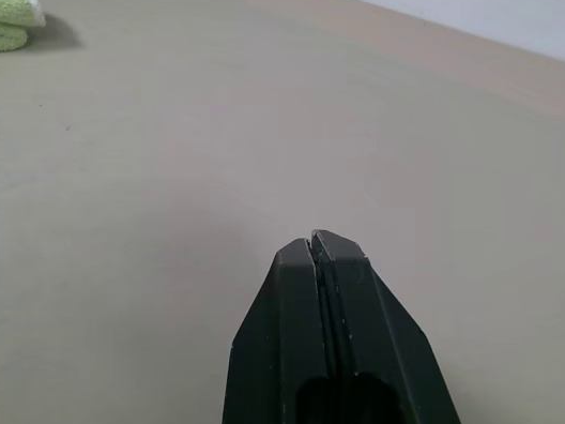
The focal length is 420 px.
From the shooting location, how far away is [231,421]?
0.055 m

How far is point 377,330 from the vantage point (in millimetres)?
62

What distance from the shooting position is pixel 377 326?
0.063 meters

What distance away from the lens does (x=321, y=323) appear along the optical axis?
6.4 cm

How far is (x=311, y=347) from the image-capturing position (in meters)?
0.061

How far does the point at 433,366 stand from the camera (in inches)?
2.43

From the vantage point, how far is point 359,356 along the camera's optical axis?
5.9cm

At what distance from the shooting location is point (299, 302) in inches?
2.66

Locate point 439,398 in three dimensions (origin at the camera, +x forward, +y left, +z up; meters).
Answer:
(0.058, -0.022, -0.026)

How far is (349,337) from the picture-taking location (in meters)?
0.061
